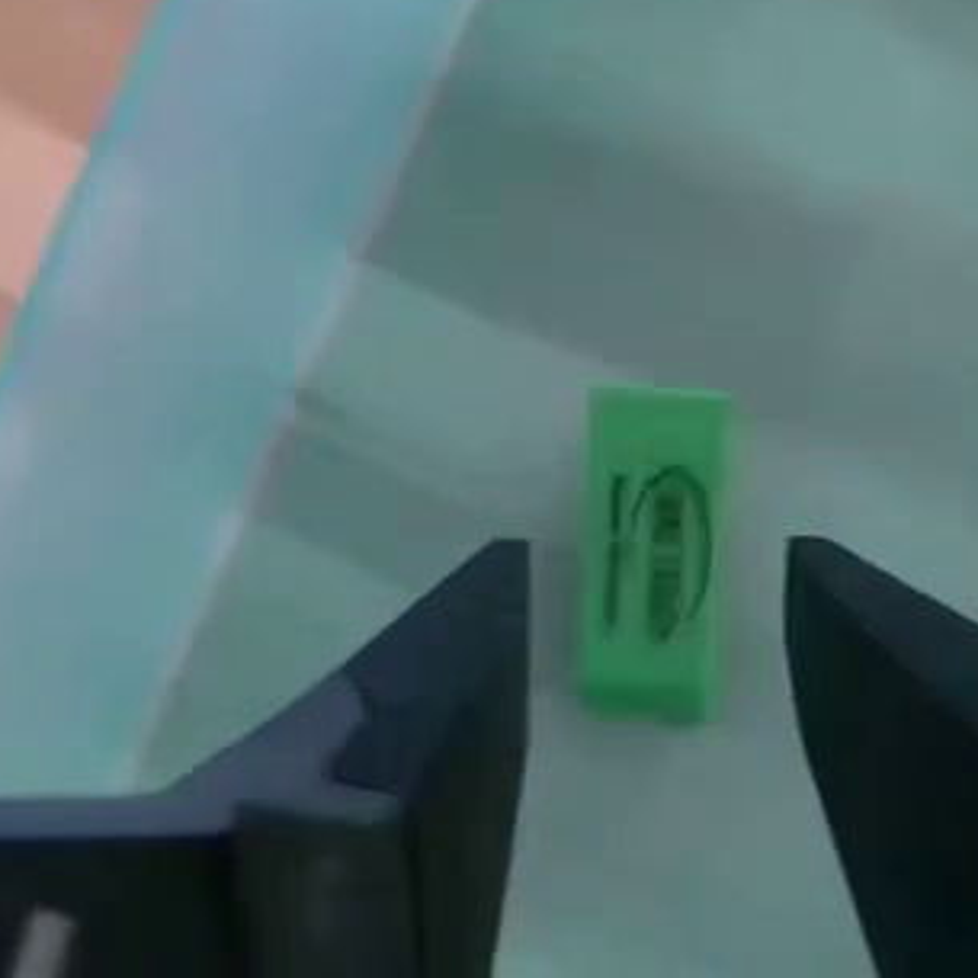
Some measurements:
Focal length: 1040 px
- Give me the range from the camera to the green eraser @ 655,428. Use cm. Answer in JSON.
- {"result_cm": 15.5}
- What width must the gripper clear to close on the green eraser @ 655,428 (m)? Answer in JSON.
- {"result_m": 0.020}
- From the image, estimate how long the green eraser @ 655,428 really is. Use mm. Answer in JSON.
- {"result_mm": 49}
